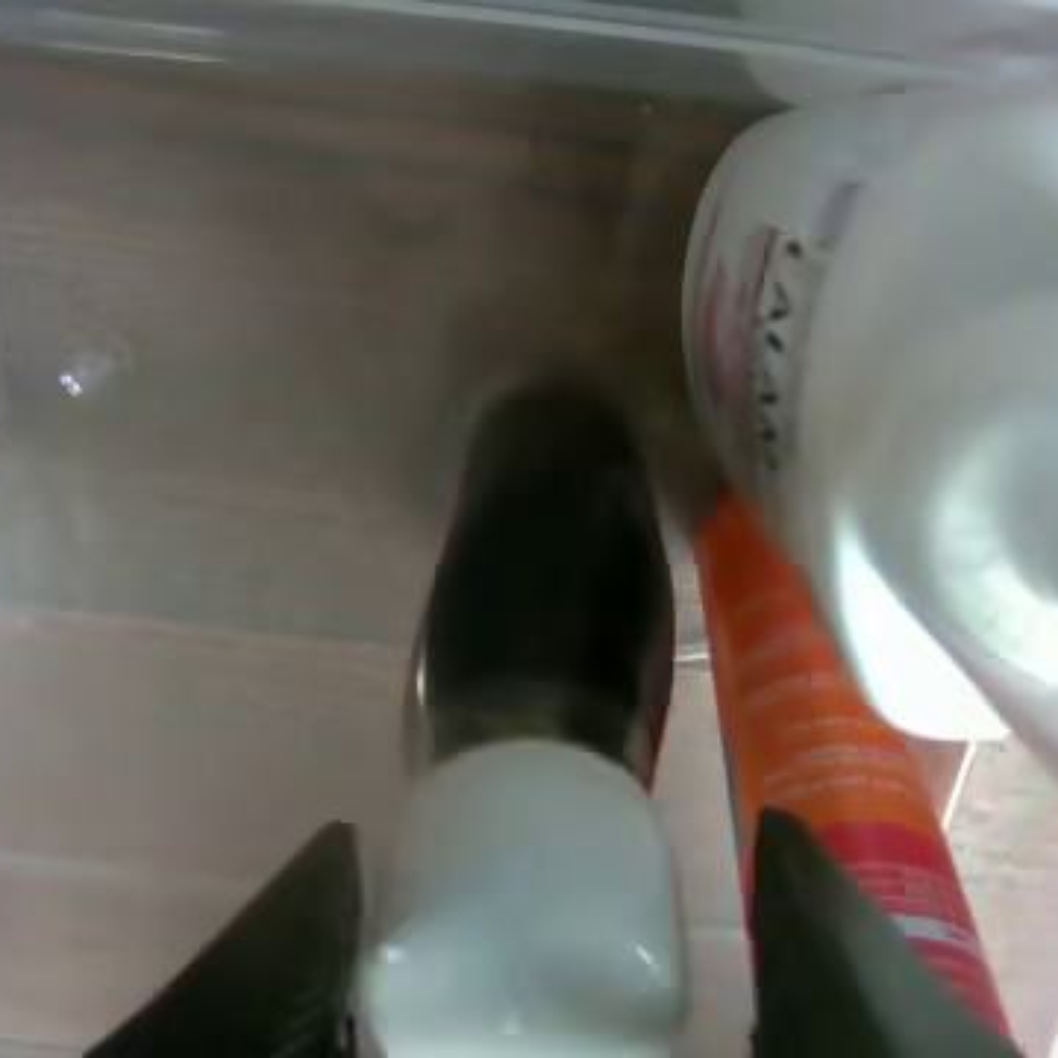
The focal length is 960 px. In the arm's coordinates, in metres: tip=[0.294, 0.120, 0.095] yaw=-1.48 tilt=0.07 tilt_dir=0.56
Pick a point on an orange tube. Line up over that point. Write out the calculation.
Orange tube: pixel (824, 733)
Going straight down, the gripper lands at: (518, 875)
Offset right in the picture ~ 0.040 m
Offset up in the picture ~ -0.008 m (measured in the arm's xy plane; from this camera angle, the point appears above the landing spot)
Picture right, in the arm's axes = (cos(yaw), sin(yaw)) = (cos(-1.48), sin(-1.48)) = (0.091, -0.996)
Picture up, in the arm's axes = (-sin(yaw), cos(yaw)) = (0.996, 0.091)
Move = offset right * picture right + offset up * picture up = 0.040 * (0.091, -0.996) + (-0.008) * (0.996, 0.091) = (-0.004, -0.041) m
Goal = tip + move = (0.294, 0.120) + (-0.004, -0.041) = (0.290, 0.079) m
Distance to move = sqrt((-0.004)**2 + (-0.041)**2) = 0.041 m
Lined up already (within 0.02 m)? 0.041 >= 0.02, so no
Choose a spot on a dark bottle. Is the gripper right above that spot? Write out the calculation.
Dark bottle: pixel (536, 601)
Going straight down, the gripper lands at: (518, 875)
Offset right in the picture ~ 0.000 m
Offset up in the picture ~ 0.016 m
Picture right, in the arm's axes = (cos(yaw), sin(yaw)) = (cos(-1.48), sin(-1.48)) = (0.091, -0.996)
Picture up, in the arm's axes = (-sin(yaw), cos(yaw)) = (0.996, 0.091)
Move = offset right * picture right + offset up * picture up = 0.000 * (0.091, -0.996) + 0.016 * (0.996, 0.091) = (0.016, 0.001) m
Goal = tip + move = (0.294, 0.120) + (0.016, 0.001) = (0.310, 0.121) m
Distance to move = sqrt(0.016**2 + 0.001**2) = 0.016 m
Lined up (within 0.02 m)? 0.016 < 0.02, so yes
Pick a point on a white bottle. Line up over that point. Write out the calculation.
White bottle: pixel (915, 351)
Going straight down, the gripper lands at: (518, 875)
Offset right in the picture ~ 0.031 m
Offset up in the picture ~ 0.052 m
Picture right, in the arm's axes = (cos(yaw), sin(yaw)) = (cos(-1.48), sin(-1.48)) = (0.091, -0.996)
Picture up, in the arm's axes = (-sin(yaw), cos(yaw)) = (0.996, 0.091)
Move = offset right * picture right + offset up * picture up = 0.031 * (0.091, -0.996) + 0.052 * (0.996, 0.091) = (0.055, -0.026) m
Goal = tip + move = (0.294, 0.120) + (0.055, -0.026) = (0.349, 0.094) m
Distance to move = sqrt(0.055**2 + (-0.026)**2) = 0.061 m
Lined up already (within 0.02 m)? 0.061 >= 0.02, so no
